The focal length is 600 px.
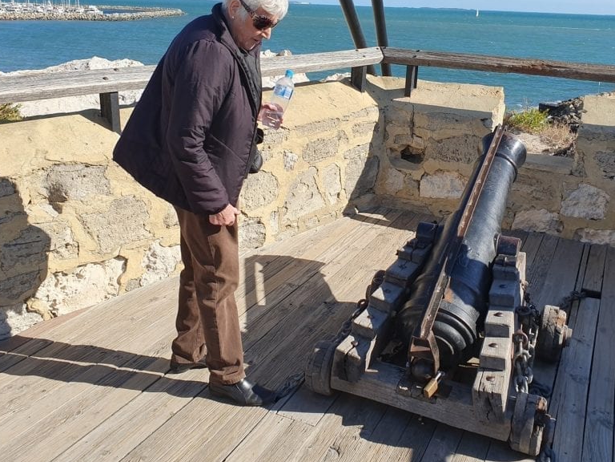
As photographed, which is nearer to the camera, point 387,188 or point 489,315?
point 489,315

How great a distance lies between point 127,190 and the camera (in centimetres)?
336

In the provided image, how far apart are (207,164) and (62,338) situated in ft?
4.89

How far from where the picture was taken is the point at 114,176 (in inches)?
129

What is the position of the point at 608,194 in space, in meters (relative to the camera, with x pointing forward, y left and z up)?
(4.42, -2.22, 0.27)

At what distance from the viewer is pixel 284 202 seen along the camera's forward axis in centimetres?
437

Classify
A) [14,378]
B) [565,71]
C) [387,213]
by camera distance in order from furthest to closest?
[387,213], [565,71], [14,378]

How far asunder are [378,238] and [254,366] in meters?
1.94

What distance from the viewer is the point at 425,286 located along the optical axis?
8.76 ft

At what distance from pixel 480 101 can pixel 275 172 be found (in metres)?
1.91

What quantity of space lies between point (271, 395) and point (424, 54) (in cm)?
322

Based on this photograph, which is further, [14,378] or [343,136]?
[343,136]

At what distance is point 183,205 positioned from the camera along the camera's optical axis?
7.66 ft

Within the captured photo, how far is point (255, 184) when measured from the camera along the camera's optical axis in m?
4.06

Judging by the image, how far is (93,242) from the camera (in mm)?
3280

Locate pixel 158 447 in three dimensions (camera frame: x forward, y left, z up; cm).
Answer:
(237, 57, -83)

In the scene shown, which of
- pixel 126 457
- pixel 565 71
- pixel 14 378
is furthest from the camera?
pixel 565 71

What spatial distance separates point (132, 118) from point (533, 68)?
3145 mm

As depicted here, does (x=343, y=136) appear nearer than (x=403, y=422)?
No

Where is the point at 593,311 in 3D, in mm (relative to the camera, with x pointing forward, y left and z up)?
(3597, -1702, -476)

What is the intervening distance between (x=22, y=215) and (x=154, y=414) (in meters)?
1.19

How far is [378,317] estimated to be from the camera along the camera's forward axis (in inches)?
106

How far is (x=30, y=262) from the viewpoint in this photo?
9.97 ft
